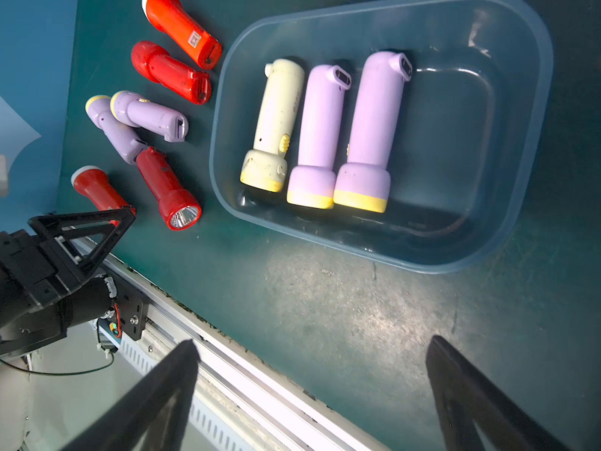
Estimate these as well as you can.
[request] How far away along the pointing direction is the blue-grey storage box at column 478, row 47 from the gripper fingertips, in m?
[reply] Approx. 0.154 meters.
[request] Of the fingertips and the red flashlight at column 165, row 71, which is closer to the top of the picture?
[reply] The red flashlight at column 165, row 71.
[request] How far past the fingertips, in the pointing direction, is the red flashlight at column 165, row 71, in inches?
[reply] Approx. 11.8 inches.
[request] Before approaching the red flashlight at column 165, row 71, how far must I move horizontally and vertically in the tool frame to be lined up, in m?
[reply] 0.179 meters to the left, 0.097 meters up.
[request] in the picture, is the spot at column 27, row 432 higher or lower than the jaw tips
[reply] Lower.
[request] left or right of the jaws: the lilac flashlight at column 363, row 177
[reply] Right.
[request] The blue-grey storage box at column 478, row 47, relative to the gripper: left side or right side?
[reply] Right.
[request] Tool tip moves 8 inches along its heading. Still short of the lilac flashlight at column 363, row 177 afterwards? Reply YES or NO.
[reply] NO.
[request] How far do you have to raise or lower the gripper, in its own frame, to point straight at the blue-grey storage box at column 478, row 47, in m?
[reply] 0.107 meters up.
